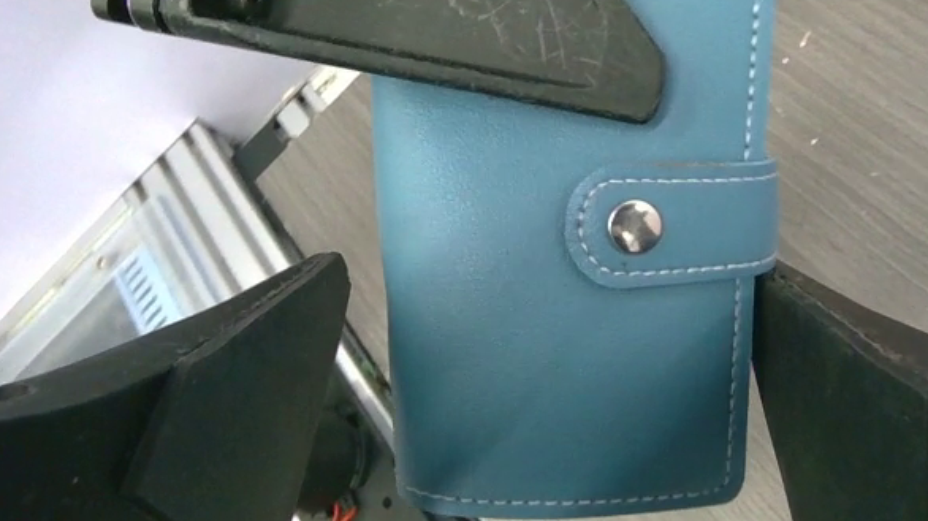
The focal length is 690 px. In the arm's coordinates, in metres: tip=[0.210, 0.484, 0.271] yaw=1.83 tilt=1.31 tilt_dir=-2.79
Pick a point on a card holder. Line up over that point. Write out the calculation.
Card holder: pixel (577, 227)
Spot straight below the gripper: (538, 270)
Gap right in the picture ≈ 0.017 m
Gap up in the picture ≈ -0.001 m
Picture right, in the arm's axes = (cos(yaw), sin(yaw)) = (cos(1.83), sin(1.83)) = (-0.256, 0.967)
Picture up, in the arm's axes = (-sin(yaw), cos(yaw)) = (-0.967, -0.256)
Move = gap right · picture right + gap up · picture up = 0.017 · (-0.256, 0.967) + (-0.001) · (-0.967, -0.256) = (-0.003, 0.017) m
Target = tip + move = (0.210, 0.484) + (-0.003, 0.017) = (0.207, 0.501) m
Length of the move = √((-0.003)² + 0.017²) = 0.017 m
Lined up before the move (within 0.02 m)? 0.017 < 0.02, so yes
